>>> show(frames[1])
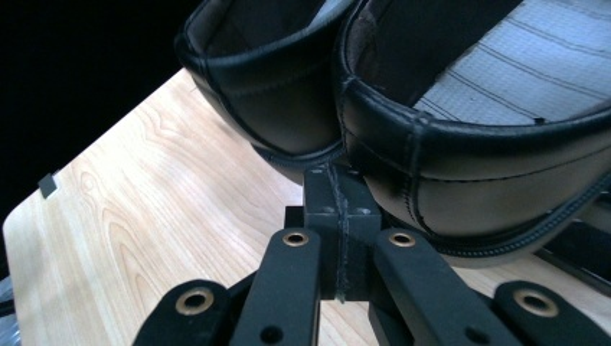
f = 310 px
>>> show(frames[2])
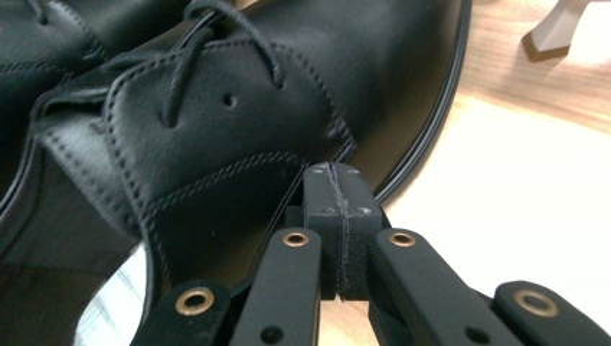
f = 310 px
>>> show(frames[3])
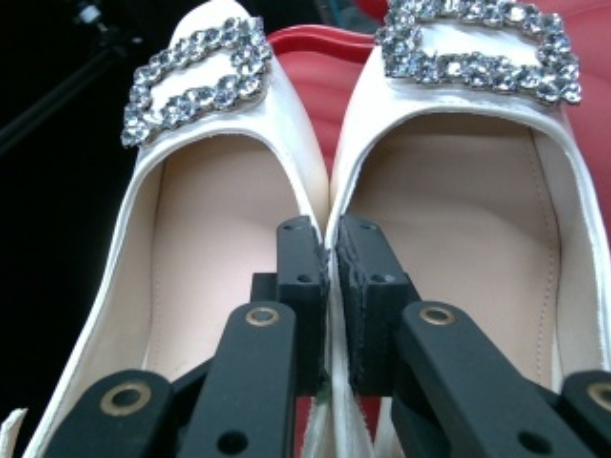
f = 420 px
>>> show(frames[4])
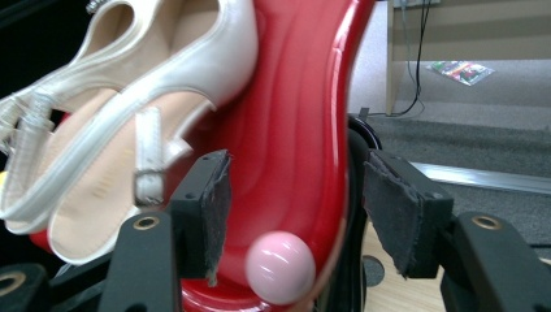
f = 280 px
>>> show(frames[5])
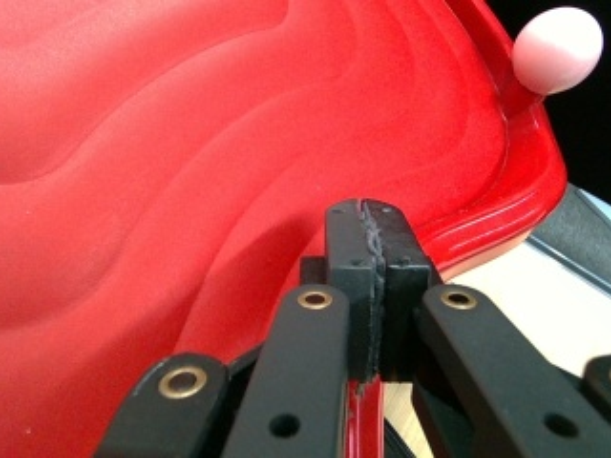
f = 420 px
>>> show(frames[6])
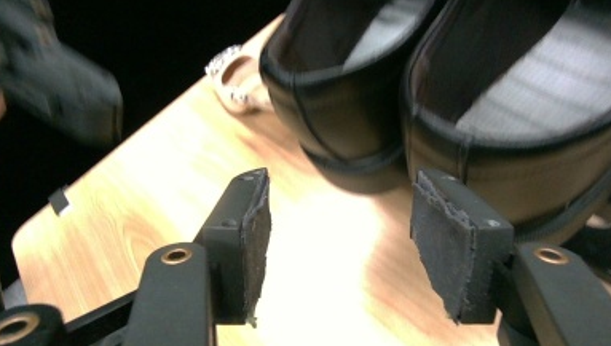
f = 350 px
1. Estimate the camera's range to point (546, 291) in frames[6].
Approximately 6 cm
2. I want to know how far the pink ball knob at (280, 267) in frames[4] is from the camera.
Approximately 12 cm
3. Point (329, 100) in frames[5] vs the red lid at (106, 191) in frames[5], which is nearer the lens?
The red lid at (106, 191) in frames[5]
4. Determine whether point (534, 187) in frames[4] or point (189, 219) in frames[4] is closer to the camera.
Point (189, 219) in frames[4]
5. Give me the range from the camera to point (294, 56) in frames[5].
Approximately 13 cm
